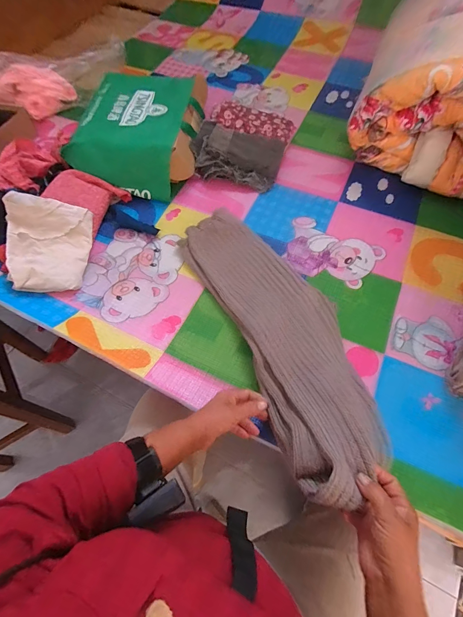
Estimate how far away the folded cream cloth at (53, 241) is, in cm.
66.5
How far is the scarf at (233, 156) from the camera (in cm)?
85.1
